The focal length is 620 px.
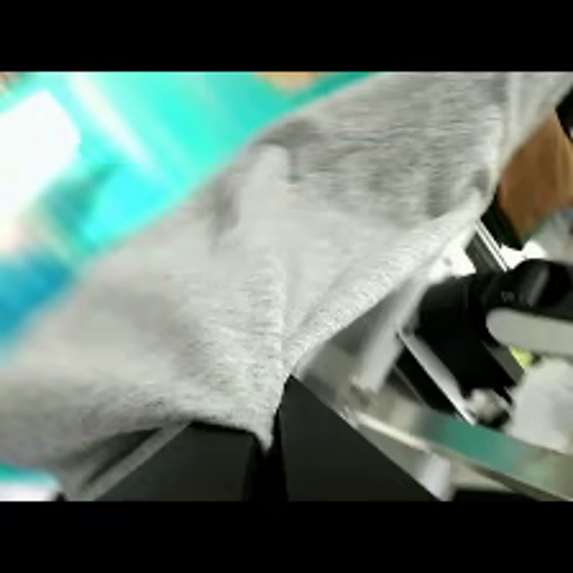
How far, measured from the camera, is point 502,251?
2.849ft

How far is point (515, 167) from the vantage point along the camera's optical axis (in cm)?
83.0

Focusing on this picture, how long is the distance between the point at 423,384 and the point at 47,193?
18.50 inches

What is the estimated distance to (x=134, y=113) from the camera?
1.967 feet

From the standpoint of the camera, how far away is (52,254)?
0.525 metres

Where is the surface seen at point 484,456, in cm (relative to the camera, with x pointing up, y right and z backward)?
(-11.7, 15.9, -44.7)

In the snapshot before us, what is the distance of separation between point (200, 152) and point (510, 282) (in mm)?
358

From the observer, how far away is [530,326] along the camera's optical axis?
2.062 feet

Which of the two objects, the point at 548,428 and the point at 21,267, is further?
the point at 548,428

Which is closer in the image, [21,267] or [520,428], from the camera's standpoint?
[21,267]

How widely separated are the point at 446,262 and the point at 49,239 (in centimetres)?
49.0

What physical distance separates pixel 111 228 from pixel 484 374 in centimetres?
44.7

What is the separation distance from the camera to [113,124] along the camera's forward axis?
585 mm

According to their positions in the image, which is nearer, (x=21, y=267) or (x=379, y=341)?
(x=21, y=267)

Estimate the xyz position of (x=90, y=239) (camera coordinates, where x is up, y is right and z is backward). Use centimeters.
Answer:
(5.2, -15.9, -55.3)

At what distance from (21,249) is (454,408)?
1.705 feet

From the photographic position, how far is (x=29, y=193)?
523 mm

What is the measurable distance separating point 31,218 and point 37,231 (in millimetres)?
12

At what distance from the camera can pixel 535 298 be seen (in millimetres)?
638

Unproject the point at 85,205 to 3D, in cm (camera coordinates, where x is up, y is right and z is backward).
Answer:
(8.2, -16.4, -55.5)

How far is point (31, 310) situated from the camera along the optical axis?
1.689 feet
